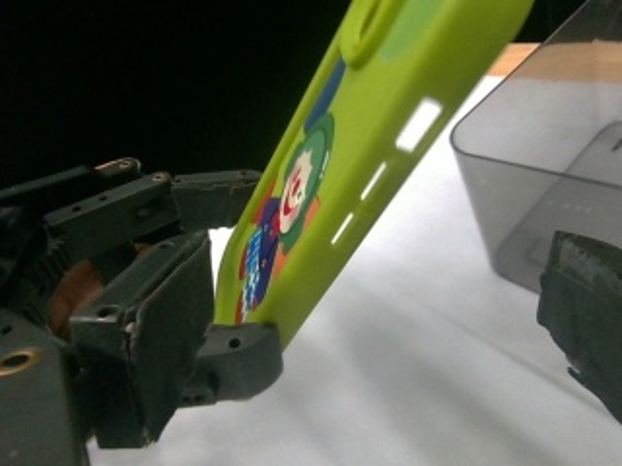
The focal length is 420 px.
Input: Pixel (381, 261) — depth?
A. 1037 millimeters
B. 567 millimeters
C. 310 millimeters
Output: C. 310 millimeters
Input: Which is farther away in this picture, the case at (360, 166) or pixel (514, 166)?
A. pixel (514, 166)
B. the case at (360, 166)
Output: A. pixel (514, 166)
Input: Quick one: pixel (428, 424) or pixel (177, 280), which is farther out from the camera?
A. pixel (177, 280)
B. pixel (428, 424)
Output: B. pixel (428, 424)
